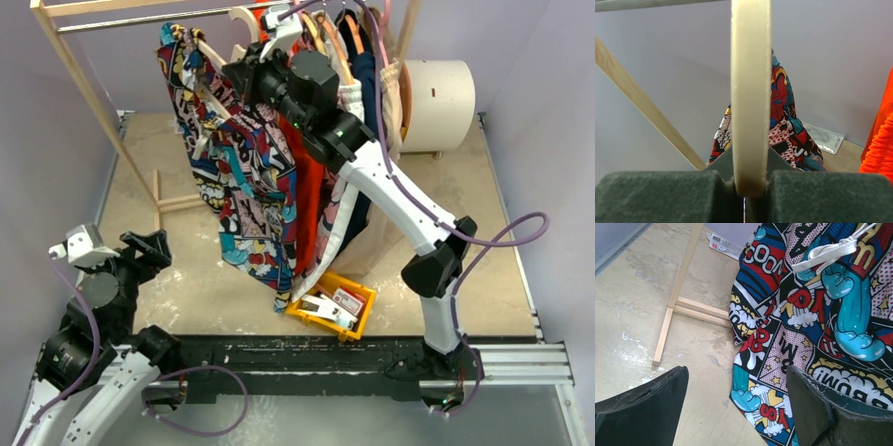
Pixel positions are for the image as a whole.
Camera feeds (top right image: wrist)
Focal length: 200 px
- Report the depth difference of the spot at pixel (x=692, y=52) with respect to the shorts seen at (x=785, y=130). Answer in inches. Format: JSON
- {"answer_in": 14}
- Please estimate how far the shorts seen at (x=785, y=130) lies from the spot at pixel (x=877, y=33). Answer in inches. Format: JSON
- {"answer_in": 13}
- Please give distance of the spot at pixel (x=764, y=148) from the spot at pixel (x=654, y=33). Answer in inches. Format: JSON
- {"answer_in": 22}
- What's the distance between the spot at pixel (x=692, y=52) and the spot at pixel (x=834, y=26), in inches? Format: JSON
- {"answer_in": 15}
- How much distance separates the camera from the spot at pixel (x=718, y=32), in inches? Format: JSON
- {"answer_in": 25}
- Need the camera-distance difference: the spot at pixel (x=632, y=46) minus the spot at pixel (x=877, y=33). Answer in inches. Format: JSON
- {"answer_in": 4}
- Determine whether the spot at pixel (x=764, y=148) or the spot at pixel (x=654, y=33) is closer to the camera. Format: JSON
- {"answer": "spot at pixel (x=764, y=148)"}
- what depth is the spot at pixel (x=834, y=26) at
Answer in inches. Format: JSON
- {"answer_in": 17}
